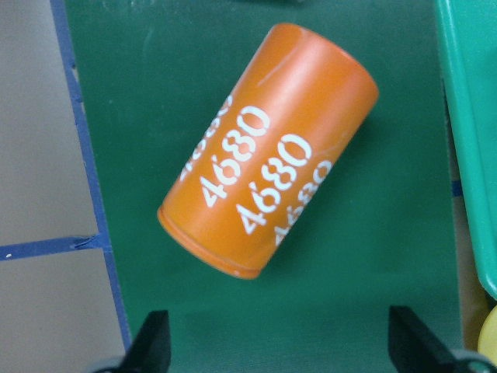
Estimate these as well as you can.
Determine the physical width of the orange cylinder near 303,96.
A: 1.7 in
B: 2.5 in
A: 1.7 in
